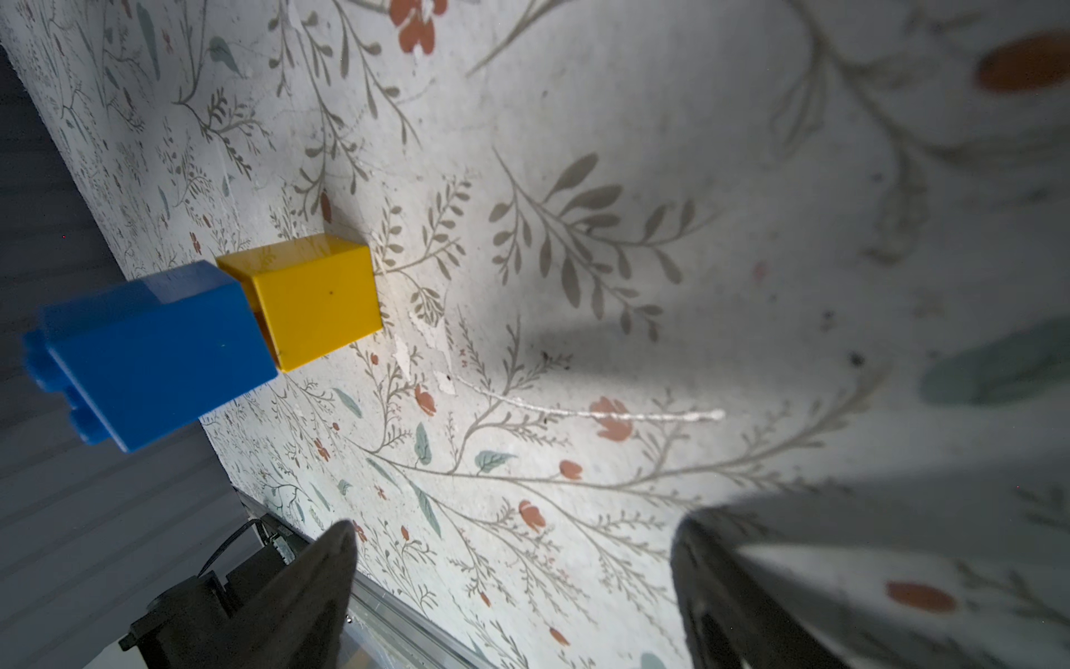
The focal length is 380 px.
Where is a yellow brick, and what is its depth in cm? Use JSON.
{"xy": [306, 280], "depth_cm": 12.3}
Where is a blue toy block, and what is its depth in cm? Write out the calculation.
Pixel: (150, 352)
Edges: (115, 287), (179, 427)
Size in pixels = √((179 - 115)² + (427 - 287)²) = 154 px
True size ≈ 4.1 cm
Depth = focal length × true size / size in pixels = 380 × 4.1 / 154 = 10.1 cm
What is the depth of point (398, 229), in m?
0.12
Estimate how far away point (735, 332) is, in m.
0.07
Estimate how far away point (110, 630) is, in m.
0.55
